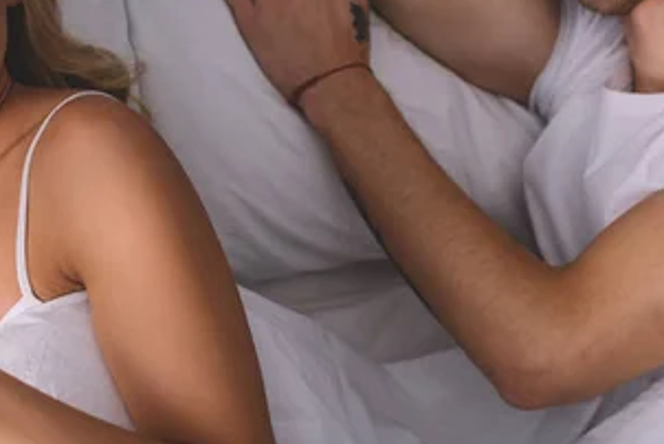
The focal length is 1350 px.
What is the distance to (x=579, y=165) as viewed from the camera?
63.5 inches

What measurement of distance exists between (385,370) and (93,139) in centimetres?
55

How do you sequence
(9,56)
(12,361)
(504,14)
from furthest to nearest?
(504,14) > (9,56) > (12,361)

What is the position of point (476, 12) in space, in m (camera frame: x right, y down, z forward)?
(0.17, -0.25, 1.63)

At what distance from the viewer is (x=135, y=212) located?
3.68ft

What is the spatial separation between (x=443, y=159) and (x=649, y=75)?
259 mm

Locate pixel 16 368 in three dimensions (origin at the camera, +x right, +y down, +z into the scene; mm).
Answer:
(-270, 125, 1146)

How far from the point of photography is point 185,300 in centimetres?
110

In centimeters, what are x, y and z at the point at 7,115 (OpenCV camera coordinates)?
(-32, -10, 131)

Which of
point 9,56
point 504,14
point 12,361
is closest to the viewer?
point 12,361

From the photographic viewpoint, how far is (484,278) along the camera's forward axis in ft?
4.80

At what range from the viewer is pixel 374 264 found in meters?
1.73

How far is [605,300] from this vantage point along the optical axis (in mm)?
1413

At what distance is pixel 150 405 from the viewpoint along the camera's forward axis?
3.69ft

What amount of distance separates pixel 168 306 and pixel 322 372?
35cm

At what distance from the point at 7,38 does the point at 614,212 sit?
2.28 ft

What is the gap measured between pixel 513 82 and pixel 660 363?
0.42m

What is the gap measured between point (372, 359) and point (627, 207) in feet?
1.17

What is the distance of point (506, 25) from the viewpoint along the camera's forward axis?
164 cm

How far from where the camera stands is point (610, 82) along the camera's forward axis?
1.64m

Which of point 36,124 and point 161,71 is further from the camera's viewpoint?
point 161,71

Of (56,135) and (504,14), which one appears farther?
(504,14)

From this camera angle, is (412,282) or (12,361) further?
(412,282)
